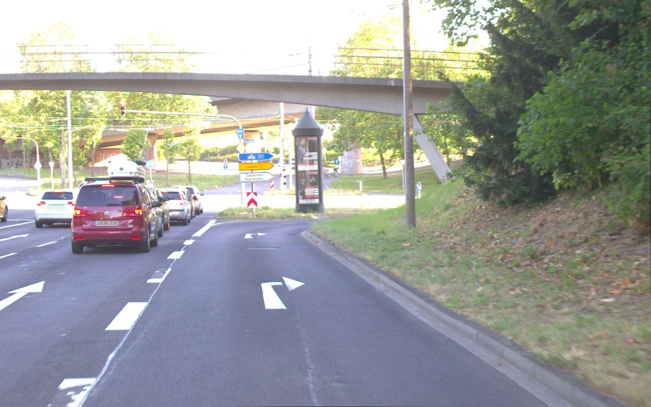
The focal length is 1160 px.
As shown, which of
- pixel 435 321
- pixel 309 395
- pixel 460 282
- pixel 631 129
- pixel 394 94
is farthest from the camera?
pixel 394 94

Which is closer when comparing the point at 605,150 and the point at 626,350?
the point at 626,350

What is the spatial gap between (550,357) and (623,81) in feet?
33.8

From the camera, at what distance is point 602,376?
7974 millimetres

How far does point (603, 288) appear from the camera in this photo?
1351cm

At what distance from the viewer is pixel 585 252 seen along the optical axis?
55.8 feet

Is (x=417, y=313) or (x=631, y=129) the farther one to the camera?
(x=631, y=129)

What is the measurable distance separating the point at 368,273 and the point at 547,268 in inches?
154

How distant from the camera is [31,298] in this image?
1576 cm

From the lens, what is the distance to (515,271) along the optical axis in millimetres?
16820

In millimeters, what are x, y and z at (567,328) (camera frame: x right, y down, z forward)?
(2194, 1149, 10441)

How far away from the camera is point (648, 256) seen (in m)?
14.8

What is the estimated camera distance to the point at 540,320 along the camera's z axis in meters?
11.5

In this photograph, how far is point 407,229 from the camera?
29.4m

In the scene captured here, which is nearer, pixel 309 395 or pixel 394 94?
pixel 309 395

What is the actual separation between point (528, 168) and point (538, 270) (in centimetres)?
776

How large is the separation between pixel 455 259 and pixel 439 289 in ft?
14.0

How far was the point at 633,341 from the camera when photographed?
31.0 feet

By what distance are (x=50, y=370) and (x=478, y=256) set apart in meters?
11.4

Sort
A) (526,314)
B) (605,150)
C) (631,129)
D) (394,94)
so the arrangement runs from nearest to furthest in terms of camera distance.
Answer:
(526,314) < (631,129) < (605,150) < (394,94)

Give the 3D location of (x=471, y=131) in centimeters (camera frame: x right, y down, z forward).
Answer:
(340, -156, 2678)

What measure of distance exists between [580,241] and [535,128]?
4.07 metres

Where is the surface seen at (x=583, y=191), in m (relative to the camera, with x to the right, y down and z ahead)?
(5.16, -0.16, 23.07)
